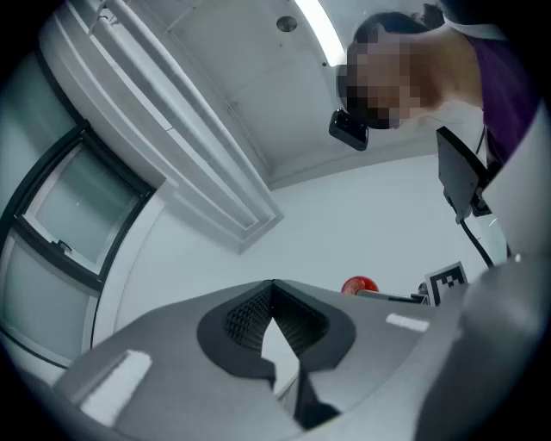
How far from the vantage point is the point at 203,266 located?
0.99m

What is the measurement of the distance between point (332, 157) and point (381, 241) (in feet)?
4.32

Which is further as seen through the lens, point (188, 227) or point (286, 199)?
point (286, 199)

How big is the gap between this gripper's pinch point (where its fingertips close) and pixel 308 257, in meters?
0.99

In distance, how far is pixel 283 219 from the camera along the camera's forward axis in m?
1.38

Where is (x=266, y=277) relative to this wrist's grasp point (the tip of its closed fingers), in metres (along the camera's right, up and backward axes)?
(-0.087, -0.464, -1.004)

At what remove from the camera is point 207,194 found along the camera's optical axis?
112.0cm

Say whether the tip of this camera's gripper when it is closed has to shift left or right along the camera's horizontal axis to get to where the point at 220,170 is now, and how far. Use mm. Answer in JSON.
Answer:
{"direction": "left", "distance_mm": 432}

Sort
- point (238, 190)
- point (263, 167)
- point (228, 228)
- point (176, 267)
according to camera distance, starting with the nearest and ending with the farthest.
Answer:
point (176, 267), point (238, 190), point (228, 228), point (263, 167)

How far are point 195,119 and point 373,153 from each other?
189.5 centimetres

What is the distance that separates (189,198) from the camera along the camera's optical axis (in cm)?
95.9

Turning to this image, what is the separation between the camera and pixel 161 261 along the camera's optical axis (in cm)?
68.4

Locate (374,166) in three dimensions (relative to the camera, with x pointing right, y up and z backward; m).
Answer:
(1.089, 0.596, -1.171)

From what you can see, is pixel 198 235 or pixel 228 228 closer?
pixel 198 235

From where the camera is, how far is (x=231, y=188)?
1.08 metres

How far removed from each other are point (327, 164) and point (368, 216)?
38.42 inches

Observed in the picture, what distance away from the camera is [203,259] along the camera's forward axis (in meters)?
1.00

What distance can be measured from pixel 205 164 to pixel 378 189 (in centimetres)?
153.8

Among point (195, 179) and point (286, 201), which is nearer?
point (195, 179)

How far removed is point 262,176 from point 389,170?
169.5 centimetres

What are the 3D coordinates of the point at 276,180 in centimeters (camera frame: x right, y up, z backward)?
(2.3, 61.9, -194.9)

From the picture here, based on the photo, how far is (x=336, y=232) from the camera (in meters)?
1.03

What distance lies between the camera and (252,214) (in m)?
1.43

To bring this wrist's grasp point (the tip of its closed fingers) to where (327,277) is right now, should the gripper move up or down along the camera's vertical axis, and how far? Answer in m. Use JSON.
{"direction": "down", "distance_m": 0.373}

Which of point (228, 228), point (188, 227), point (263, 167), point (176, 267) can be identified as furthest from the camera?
point (263, 167)

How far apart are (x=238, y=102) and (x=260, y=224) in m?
1.63

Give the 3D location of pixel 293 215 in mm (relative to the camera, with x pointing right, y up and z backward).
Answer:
(186, 50, -1340)
